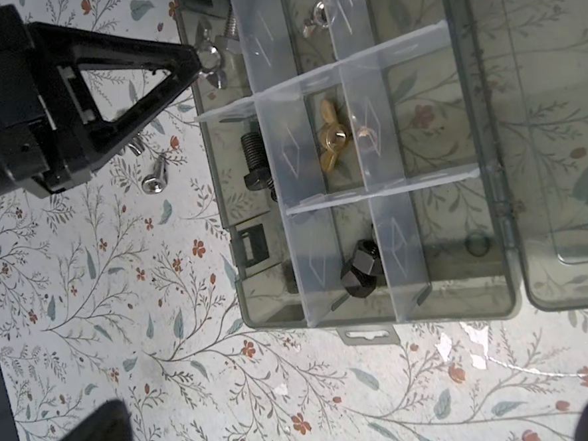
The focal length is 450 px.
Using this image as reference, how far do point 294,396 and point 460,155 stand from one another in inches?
9.51

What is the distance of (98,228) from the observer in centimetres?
52.0

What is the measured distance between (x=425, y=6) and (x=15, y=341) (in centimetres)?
67.0

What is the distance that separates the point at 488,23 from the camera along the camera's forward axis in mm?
244

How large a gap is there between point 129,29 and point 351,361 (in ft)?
1.126

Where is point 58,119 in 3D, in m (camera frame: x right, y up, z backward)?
(-0.102, 0.043, -0.212)

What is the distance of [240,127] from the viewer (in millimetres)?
358

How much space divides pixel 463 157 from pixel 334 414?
0.733 feet

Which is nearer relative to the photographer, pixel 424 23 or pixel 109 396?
pixel 424 23

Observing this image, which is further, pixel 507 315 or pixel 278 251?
pixel 278 251

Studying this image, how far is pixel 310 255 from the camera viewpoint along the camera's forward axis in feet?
1.012

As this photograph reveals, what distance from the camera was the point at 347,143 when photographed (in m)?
0.311

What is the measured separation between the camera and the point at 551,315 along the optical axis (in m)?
0.260

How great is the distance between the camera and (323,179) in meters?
0.333

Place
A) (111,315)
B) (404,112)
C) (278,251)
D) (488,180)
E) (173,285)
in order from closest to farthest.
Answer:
(488,180)
(404,112)
(278,251)
(173,285)
(111,315)

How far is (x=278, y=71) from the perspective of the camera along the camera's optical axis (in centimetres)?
30.7

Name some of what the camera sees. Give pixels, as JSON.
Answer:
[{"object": "shiny silver wing nut", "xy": [215, 58]}]

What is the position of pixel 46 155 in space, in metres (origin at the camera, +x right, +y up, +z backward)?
(-0.106, 0.028, -0.211)
